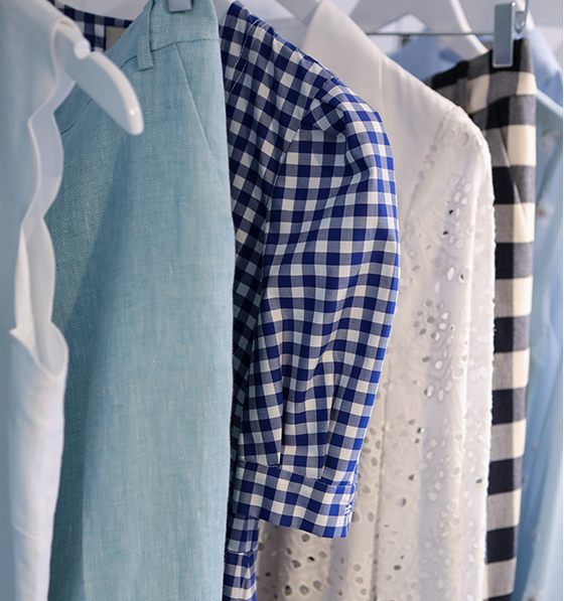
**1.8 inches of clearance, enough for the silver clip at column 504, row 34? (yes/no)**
yes

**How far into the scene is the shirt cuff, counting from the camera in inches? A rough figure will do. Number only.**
29

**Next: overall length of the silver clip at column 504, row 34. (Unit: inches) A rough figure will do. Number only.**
3

